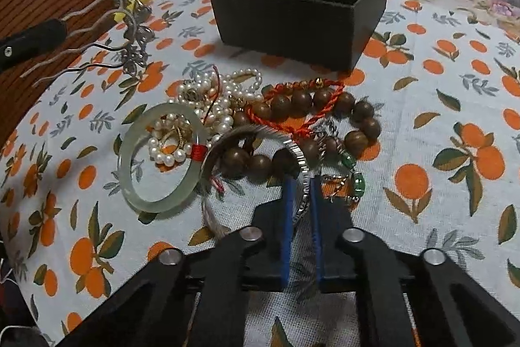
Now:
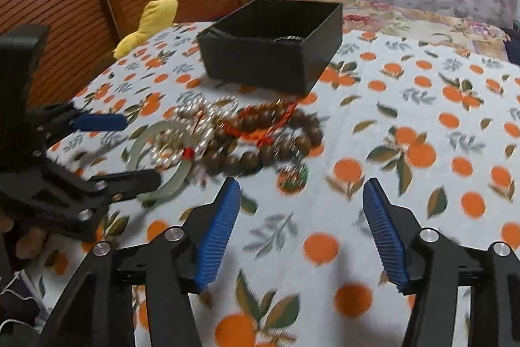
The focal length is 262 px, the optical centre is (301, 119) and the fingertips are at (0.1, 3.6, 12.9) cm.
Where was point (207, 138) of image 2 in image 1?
[224, 127]
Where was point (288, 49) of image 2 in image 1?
[335, 11]
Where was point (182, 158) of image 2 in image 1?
[192, 155]
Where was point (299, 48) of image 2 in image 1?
[351, 9]
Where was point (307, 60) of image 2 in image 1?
[356, 27]
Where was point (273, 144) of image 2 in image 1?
[317, 140]
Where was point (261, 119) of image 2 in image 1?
[296, 103]
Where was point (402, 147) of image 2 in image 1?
[470, 151]
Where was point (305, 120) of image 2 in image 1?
[357, 107]
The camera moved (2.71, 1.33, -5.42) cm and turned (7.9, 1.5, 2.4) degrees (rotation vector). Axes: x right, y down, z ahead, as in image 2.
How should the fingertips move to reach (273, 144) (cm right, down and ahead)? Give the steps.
Match in image 1: (317, 140)
Lens distortion: small
Corrected for the turn = (317, 140) rotated by (-7.9, -1.5, -2.4) degrees = (312, 176)
Disparity in x = 312 - 273 = 39 px
Pixels from centre = 312 - 301 = 11 px
Depth = (focal length * move right - pixels from centre * move ahead) / disparity = (262 * 2.71 - 11 * (-5.42)) / 39 = (710.02 - (-59.62)) / 39 = 769.64 / 39 = 19.7 cm
Right of the camera = (x - centre x) * depth / focal length = (273 - 301) * 19.7 / 262 = -2.1 cm
Down from the camera = (y - centre y) * depth / focal length = (144 - 119) * 19.7 / 262 = 1.9 cm
Offset = (right, down, depth) - fingertips = (-2.1, 1.9, 19.7) - (0.1, 3.6, 12.9) = (-2.2, -1.7, 6.8) cm
Would closing now pinch that exact spot? no
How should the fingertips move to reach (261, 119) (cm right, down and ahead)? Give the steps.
Match in image 1: (296, 103)
Lens distortion: small
Corrected for the turn = (296, 103) rotated by (-7.9, -1.5, -2.4) degrees = (289, 140)
Disparity in x = 289 - 261 = 28 px
Pixels from centre = 289 - 301 = -12 px
Depth = (focal length * move right - pixels from centre * move ahead) / disparity = (262 * 2.71 - (-12) * (-5.42)) / 28 = (710.02 - 65.04) / 28 = 644.98 / 28 = 23.0 cm
Right of the camera = (x - centre x) * depth / focal length = (261 - 301) * 23.0 / 262 = -3.5 cm
Down from the camera = (y - centre y) * depth / focal length = (119 - 119) * 23.0 / 262 = 0.0 cm
Offset = (right, down, depth) - fingertips = (-3.5, 0.0, 23.0) - (0.1, 3.6, 12.9) = (-3.6, -3.6, 10.1) cm
Would closing now pinch that exact spot? no
